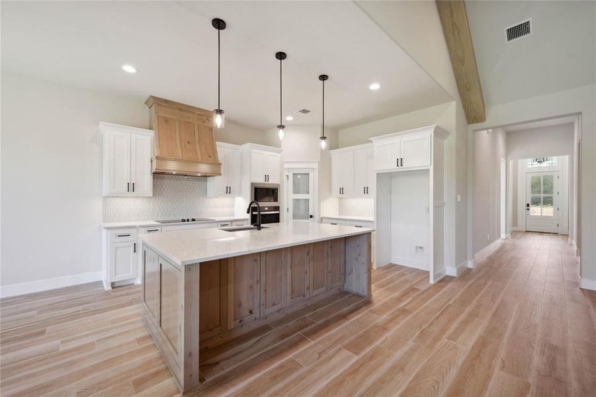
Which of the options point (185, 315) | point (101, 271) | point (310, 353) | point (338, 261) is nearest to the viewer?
point (185, 315)

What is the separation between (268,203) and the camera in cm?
537

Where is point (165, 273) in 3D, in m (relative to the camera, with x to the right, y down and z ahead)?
(-1.09, 0.62, 2.08)

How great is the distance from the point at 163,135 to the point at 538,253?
26.9 ft

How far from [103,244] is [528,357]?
5.18 meters

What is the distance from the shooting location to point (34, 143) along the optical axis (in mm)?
3566

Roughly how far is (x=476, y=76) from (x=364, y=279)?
3736mm

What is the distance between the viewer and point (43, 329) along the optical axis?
8.34 ft

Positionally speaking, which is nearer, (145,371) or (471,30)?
(145,371)

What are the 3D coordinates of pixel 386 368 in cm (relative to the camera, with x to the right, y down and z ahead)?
(70, 134, 199)

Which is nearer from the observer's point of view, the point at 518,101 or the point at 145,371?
the point at 145,371

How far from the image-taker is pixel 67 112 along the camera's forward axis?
3.79 m

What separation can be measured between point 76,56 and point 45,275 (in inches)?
120

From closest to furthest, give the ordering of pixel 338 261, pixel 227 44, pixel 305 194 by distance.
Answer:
pixel 227 44 < pixel 338 261 < pixel 305 194

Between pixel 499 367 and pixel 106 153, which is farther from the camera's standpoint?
pixel 106 153

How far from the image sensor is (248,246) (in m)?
2.04

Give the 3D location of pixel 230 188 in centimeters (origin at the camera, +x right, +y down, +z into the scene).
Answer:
(-137, -19, 512)

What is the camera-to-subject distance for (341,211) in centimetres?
605

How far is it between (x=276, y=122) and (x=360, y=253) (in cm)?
341

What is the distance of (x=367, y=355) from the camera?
2143 mm

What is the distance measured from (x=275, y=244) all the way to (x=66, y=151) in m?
3.83

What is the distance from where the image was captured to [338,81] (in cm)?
364

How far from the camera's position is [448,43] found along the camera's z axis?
3.88m
